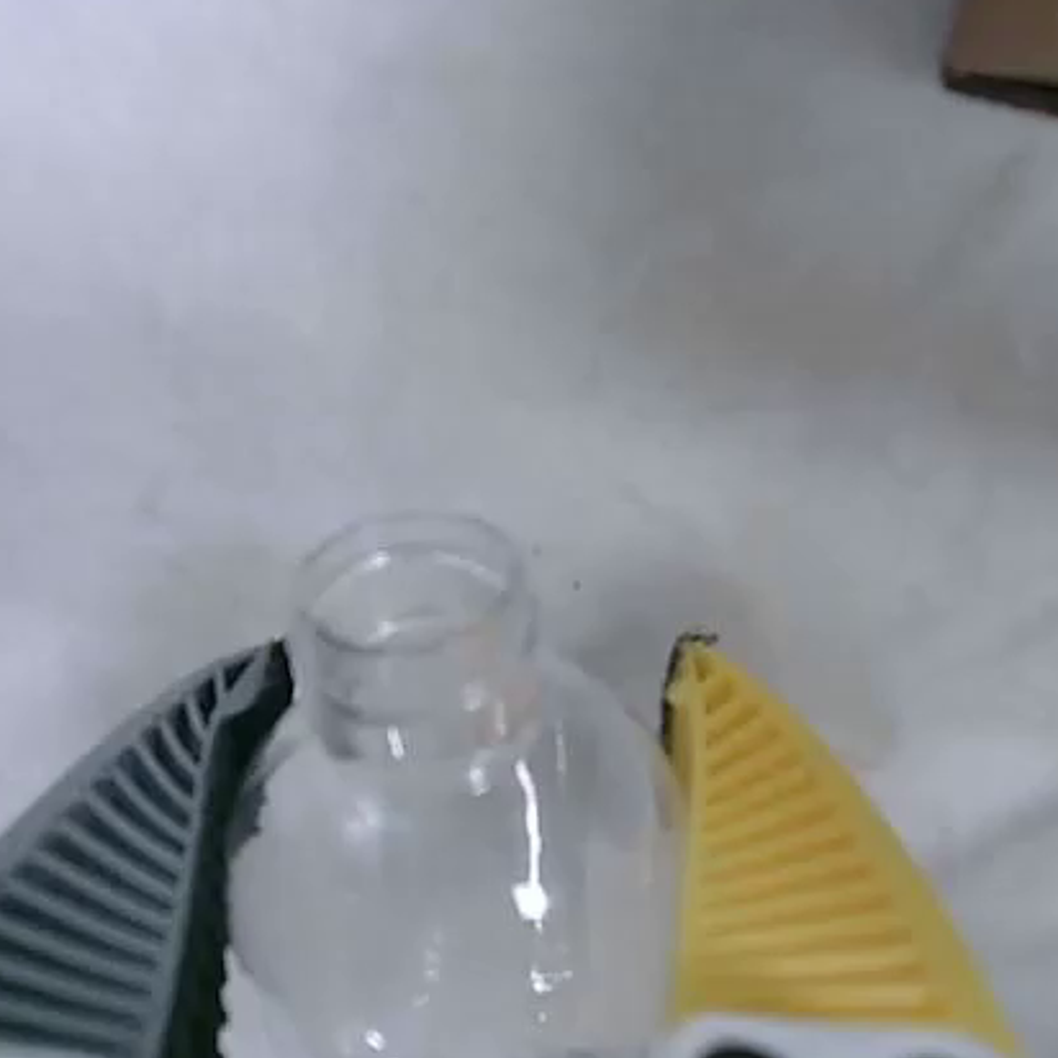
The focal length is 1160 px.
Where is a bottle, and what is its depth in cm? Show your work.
Location: (455, 858)
Edges: (237, 815), (679, 815)
Apparent size = 679 - 237 = 442 px
Actual size ≈ 5.0 cm
Distance = focal length × actual size / apparent size = 1160 × 5.0 / 442 = 13.1 cm
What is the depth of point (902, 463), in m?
0.134
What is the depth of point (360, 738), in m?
0.132
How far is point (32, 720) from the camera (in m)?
0.147
